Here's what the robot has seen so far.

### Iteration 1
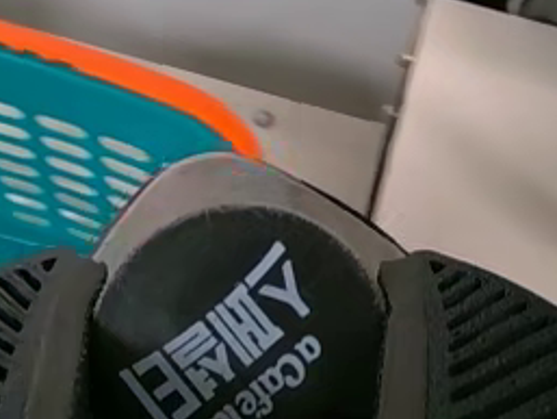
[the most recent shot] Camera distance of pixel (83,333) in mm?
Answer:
105 mm.
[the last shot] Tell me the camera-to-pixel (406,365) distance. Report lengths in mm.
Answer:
97 mm.

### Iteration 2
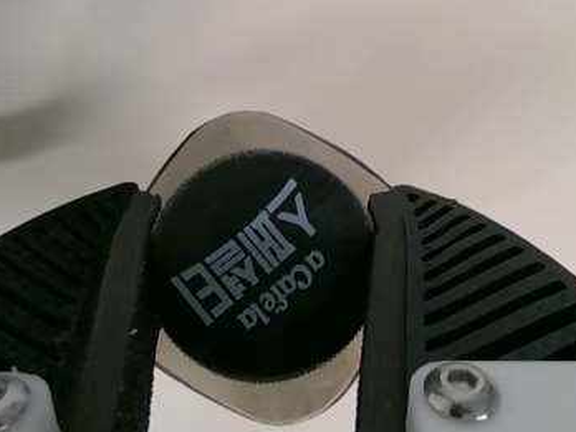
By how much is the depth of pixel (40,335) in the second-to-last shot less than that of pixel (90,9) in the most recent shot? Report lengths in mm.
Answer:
256 mm.
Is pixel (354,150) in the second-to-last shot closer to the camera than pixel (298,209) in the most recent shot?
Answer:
No.
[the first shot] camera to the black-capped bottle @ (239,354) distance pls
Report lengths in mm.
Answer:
107 mm.
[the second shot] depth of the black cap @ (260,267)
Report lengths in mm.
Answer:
107 mm.
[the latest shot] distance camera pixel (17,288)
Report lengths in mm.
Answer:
95 mm.
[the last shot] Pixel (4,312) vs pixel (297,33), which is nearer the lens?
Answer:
Pixel (4,312).
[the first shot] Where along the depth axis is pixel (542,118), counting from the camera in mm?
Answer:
432 mm.
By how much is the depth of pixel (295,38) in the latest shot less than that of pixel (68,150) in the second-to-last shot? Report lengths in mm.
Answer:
69 mm.
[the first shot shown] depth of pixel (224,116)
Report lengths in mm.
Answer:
369 mm.
